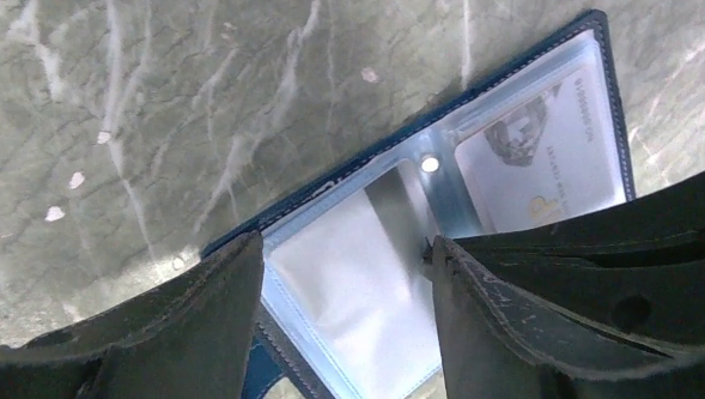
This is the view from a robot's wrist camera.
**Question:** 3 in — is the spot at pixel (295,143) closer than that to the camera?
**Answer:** No

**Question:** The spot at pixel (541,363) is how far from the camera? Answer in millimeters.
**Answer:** Maybe 61 mm.

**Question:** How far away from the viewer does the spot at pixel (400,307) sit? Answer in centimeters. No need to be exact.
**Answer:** Depth: 18 cm.

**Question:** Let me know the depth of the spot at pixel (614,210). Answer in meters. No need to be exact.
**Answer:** About 0.13 m from the camera.

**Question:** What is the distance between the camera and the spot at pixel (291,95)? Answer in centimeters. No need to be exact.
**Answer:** About 15 cm.

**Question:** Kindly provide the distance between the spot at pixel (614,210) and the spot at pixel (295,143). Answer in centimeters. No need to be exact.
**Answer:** I'd say 9 cm.

